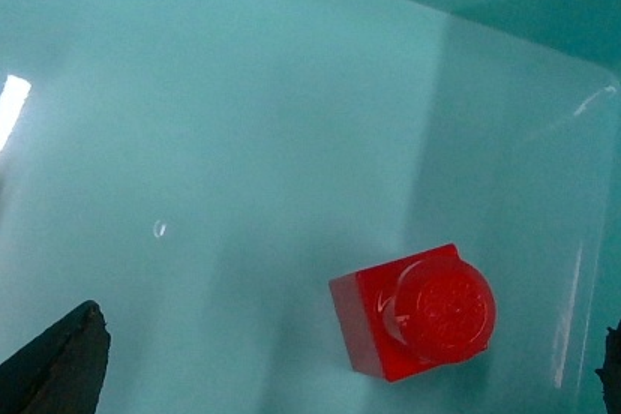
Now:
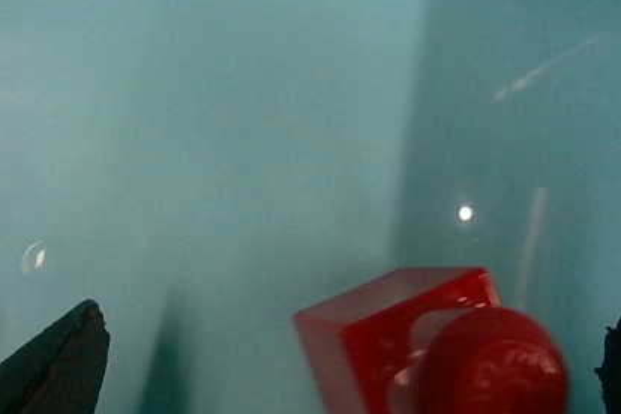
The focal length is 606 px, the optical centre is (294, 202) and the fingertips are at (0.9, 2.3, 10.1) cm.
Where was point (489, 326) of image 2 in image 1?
[443, 266]
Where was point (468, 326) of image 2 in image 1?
[430, 267]
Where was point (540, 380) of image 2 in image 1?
[472, 296]
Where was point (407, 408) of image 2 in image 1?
[393, 321]
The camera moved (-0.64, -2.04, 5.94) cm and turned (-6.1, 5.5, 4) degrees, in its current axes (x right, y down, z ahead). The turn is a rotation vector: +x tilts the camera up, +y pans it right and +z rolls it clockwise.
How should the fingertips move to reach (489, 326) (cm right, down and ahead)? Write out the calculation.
Match in image 1: (443, 266)
Lens distortion: small
Corrected for the turn = (443, 266) rotated by (6.1, -5.5, -4) degrees = (384, 192)
Disparity in y = 192 - 326 = -134 px
Pixels from centre = 192 - 202 = -10 px
Depth = (focal length × move down - pixels from centre × move ahead) / disparity = (606 × (-2.04) - (-10) × 5.94) / (-134) = (-1236.24 - (-59.4)) / (-134) = -1176.84 / (-134) = 8.8 cm
Right of the camera = (x - centre x) × depth / focal length = (489 - 294) × 8.8 / 606 = 2.8 cm
Down from the camera = (y - centre y) × depth / focal length = (326 - 202) × 8.8 / 606 = 1.8 cm
From the fingertips = (right, down, depth) - fingertips = (2.8, 1.8, 8.8) - (0.9, 2.3, 10.1) = (1.9, -0.5, -1.3) cm
If I closed now, would that point be between the fingertips? maybe
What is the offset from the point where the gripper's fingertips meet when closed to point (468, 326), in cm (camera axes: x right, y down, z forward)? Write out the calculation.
Match in image 1: (430, 267)
Lens distortion: small
Corrected for the turn = (430, 267) rotated by (6.1, -5.5, -4) degrees = (371, 194)
Disparity in y = 194 - 326 = -132 px
Pixels from centre = 194 - 202 = -8 px
Depth = (focal length × move down - pixels from centre × move ahead) / disparity = (606 × (-2.04) - (-8) × 5.94) / (-132) = (-1236.24 - (-47.52)) / (-132) = -1188.72 / (-132) = 9.0 cm
Right of the camera = (x - centre x) × depth / focal length = (468 - 294) × 9.0 / 606 = 2.6 cm
Down from the camera = (y - centre y) × depth / focal length = (326 - 202) × 9.0 / 606 = 1.8 cm
From the fingertips = (right, down, depth) - fingertips = (2.6, 1.8, 9.0) - (0.9, 2.3, 10.1) = (1.7, -0.5, -1.1) cm
If I closed now, would that point be between the fingertips? yes
